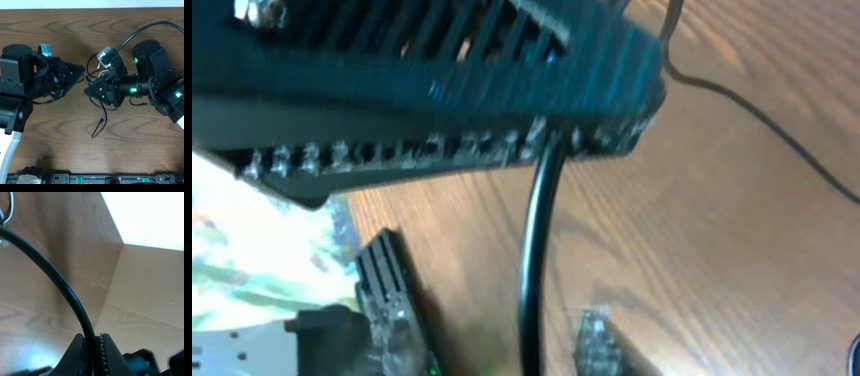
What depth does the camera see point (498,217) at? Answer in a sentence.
It's roughly 52.6 centimeters from the lens.

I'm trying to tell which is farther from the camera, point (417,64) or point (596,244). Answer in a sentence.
It would be point (596,244).

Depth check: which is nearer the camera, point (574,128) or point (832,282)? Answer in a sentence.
Point (574,128) is closer to the camera.

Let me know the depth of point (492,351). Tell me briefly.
Approximately 46.5 centimeters.

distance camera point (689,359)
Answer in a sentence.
I'd estimate 37.0 centimeters.

